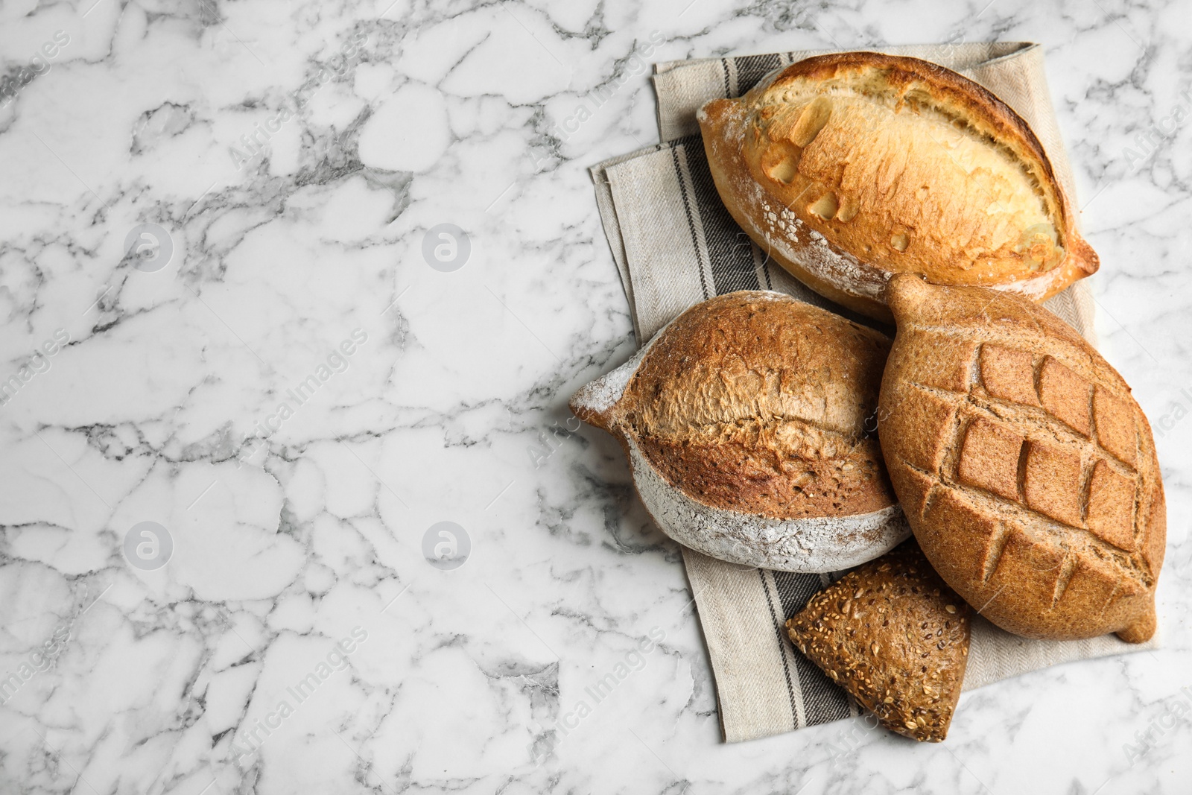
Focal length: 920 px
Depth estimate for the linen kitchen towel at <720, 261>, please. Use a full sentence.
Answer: The linen kitchen towel at <720, 261> lies at roughly 64.4 cm from the camera.
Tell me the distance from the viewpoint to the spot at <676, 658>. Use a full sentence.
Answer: In this image, the depth of the spot at <676, 658> is roughly 65.0 cm.
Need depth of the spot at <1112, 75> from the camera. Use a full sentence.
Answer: Looking through the camera, the spot at <1112, 75> is about 65.9 cm away.
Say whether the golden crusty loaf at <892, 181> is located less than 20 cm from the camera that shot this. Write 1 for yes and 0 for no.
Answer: 0
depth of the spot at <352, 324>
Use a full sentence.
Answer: The spot at <352, 324> is at a depth of 65.1 cm.
